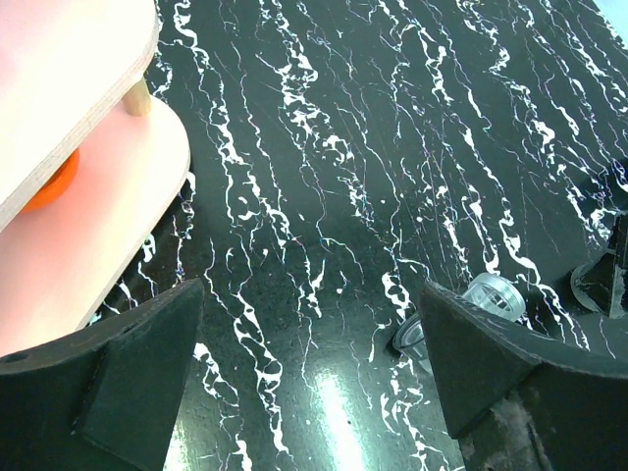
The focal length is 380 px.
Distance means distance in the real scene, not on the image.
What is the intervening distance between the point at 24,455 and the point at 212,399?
31.8cm

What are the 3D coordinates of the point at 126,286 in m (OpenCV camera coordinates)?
(-0.191, 0.047, 0.383)

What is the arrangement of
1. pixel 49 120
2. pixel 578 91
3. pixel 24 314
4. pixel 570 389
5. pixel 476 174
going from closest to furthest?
pixel 570 389, pixel 49 120, pixel 24 314, pixel 476 174, pixel 578 91

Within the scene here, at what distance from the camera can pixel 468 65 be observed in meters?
0.580

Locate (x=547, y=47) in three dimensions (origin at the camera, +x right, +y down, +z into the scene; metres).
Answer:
(0.382, -0.316, 0.624)

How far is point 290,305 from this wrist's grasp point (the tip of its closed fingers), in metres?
0.256

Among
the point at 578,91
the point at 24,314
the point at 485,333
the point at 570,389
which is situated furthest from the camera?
the point at 578,91

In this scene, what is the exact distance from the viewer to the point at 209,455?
1.106 feet

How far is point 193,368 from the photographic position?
14.27 inches

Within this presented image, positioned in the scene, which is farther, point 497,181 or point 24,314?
point 497,181

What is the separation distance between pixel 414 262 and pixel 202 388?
0.260m

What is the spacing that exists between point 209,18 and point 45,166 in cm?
42.1

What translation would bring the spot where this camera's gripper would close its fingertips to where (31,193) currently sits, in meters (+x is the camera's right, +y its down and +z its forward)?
(-0.163, -0.046, 0.070)

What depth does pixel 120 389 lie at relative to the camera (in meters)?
0.086

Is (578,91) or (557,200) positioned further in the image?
(578,91)

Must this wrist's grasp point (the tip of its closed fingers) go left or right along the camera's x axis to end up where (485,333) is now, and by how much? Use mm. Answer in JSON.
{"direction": "right", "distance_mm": 44}

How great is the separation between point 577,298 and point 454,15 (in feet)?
1.567

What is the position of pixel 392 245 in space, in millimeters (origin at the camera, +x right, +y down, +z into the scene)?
(90, 8, 443)

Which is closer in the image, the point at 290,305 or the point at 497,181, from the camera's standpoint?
the point at 290,305

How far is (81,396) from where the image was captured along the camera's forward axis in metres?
0.072

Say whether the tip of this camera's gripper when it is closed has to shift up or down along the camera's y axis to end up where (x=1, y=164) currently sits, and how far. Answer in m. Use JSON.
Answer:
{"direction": "up", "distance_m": 0.061}

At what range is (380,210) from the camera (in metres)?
0.459

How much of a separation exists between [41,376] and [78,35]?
0.894 ft

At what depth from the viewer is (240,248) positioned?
0.415 meters

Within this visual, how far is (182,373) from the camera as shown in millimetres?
127

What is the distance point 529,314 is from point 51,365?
1.555ft

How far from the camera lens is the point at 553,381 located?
68 millimetres
